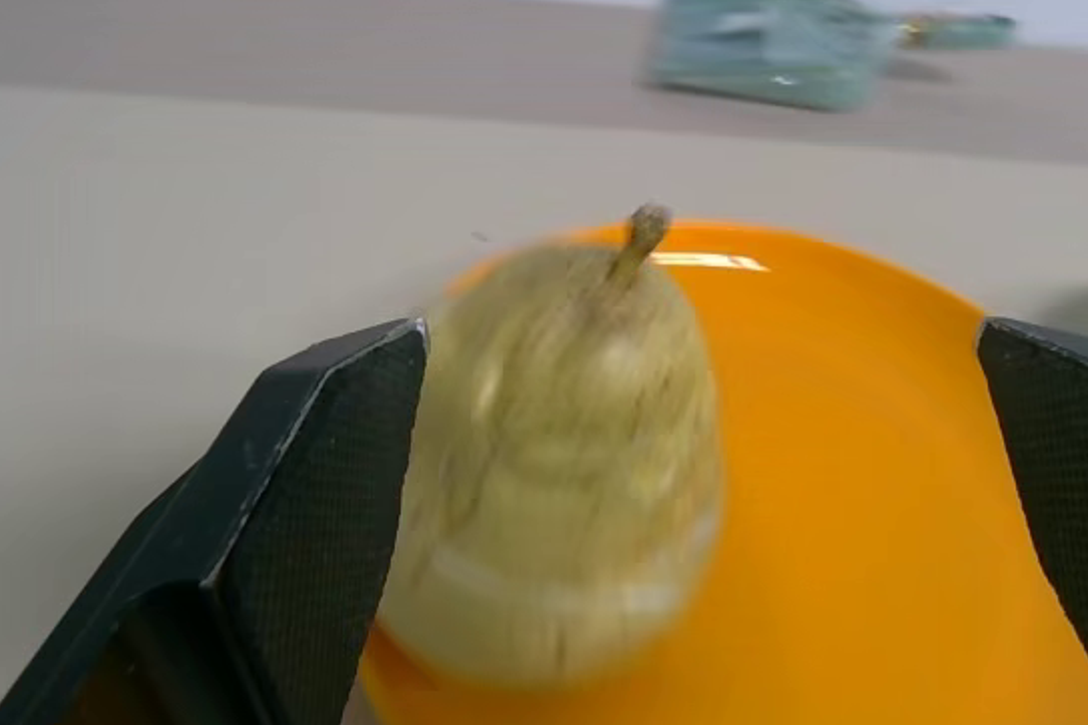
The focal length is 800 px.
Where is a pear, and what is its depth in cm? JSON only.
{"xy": [562, 453], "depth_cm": 12.1}
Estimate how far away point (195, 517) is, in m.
0.06
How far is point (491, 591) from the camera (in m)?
0.12
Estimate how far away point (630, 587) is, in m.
0.13
